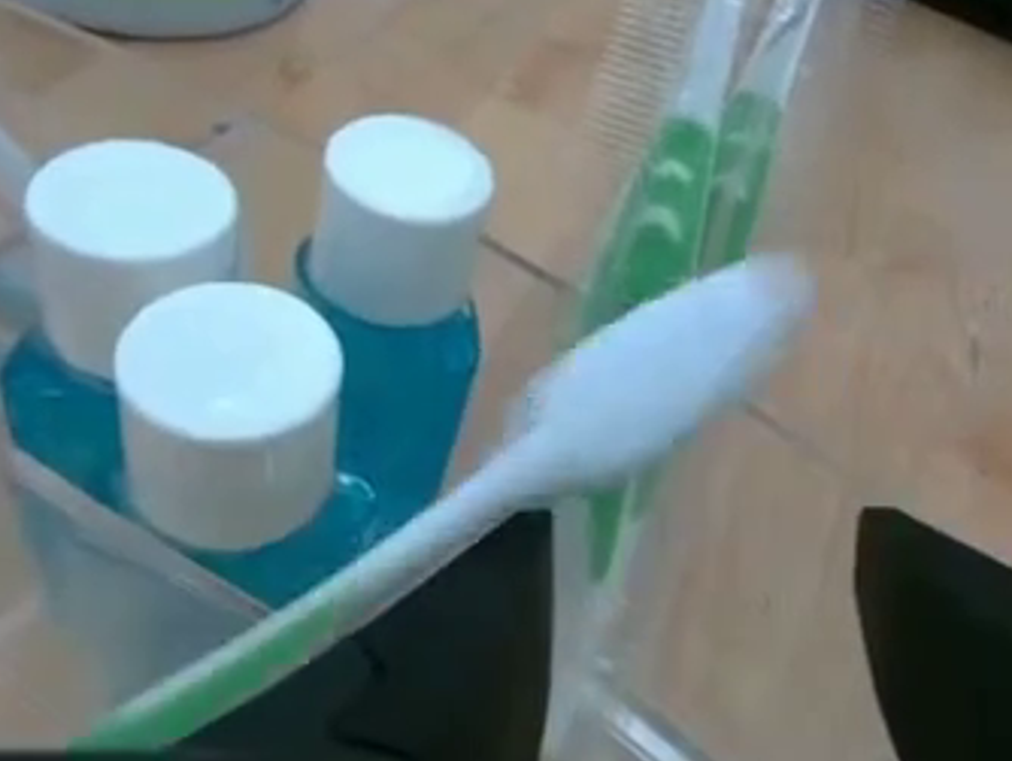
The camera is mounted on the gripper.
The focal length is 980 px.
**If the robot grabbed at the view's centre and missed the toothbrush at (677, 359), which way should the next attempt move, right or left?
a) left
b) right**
b) right

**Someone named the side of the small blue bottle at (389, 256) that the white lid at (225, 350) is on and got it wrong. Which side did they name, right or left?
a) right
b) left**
a) right

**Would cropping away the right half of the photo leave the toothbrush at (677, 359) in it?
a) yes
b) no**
b) no

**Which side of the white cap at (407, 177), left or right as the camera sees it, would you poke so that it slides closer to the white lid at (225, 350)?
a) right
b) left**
a) right

